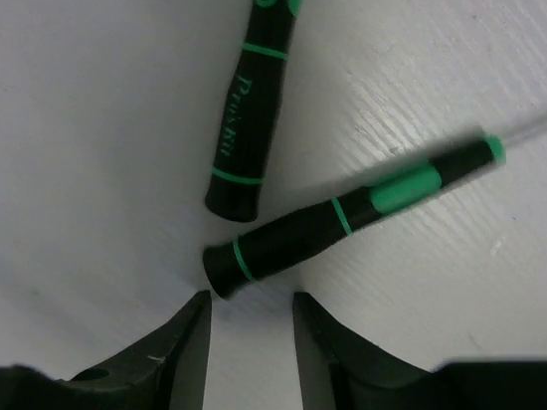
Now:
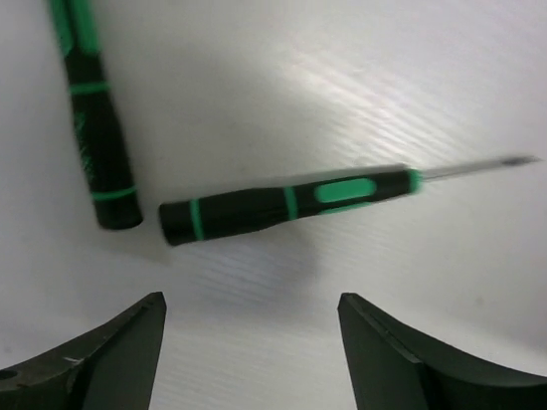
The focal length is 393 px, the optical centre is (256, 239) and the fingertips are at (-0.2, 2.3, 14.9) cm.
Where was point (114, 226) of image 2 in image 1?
[224, 214]
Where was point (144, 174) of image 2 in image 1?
[276, 169]
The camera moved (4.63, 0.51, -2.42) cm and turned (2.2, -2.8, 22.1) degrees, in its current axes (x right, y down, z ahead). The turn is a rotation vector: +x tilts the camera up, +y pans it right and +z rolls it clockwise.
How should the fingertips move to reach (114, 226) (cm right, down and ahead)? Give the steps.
In image 1: (224, 214)
Lens distortion: small
Corrected for the turn = (224, 214) rotated by (-2.2, 2.8, -22.1) degrees = (239, 239)
Parallax in x = 239 - 114 = 125 px
Pixels from centre = 239 - 256 = -17 px
Depth = (focal length × move right - pixels from centre × move ahead) / parallax = (393 × 4.63 - (-17) × (-2.42)) / 125 = (1819.59 - 41.14) / 125 = 1778.45 / 125 = 14.2 cm
Right of the camera = (x - centre x) × depth / focal length = (114 - 256) × 14.2 / 393 = -5.1 cm
Down from the camera = (y - centre y) × depth / focal length = (226 - 239) × 14.2 / 393 = -0.5 cm
From the fingertips = (right, down, depth) - fingertips = (-5.1, -0.5, 14.2) - (-0.2, 2.3, 14.9) = (-4.9, -2.8, -0.7) cm
Between the fingers? no
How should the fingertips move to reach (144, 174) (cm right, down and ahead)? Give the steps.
In image 1: (276, 169)
Lens distortion: small
Corrected for the turn = (276, 169) rotated by (-2.2, 2.8, -22.1) degrees = (270, 178)
Parallax in x = 270 - 144 = 126 px
Pixels from centre = 270 - 256 = 14 px
Depth = (focal length × move right - pixels from centre × move ahead) / parallax = (393 × 4.63 - 14 × (-2.42)) / 126 = (1819.59 - (-33.88)) / 126 = 1853.47 / 126 = 14.7 cm
Right of the camera = (x - centre x) × depth / focal length = (144 - 256) × 14.7 / 393 = -4.2 cm
Down from the camera = (y - centre y) × depth / focal length = (174 - 239) × 14.7 / 393 = -2.4 cm
From the fingertips = (right, down, depth) - fingertips = (-4.2, -2.4, 14.7) - (-0.2, 2.3, 14.9) = (-4.0, -4.7, -0.2) cm
Between the fingers? no
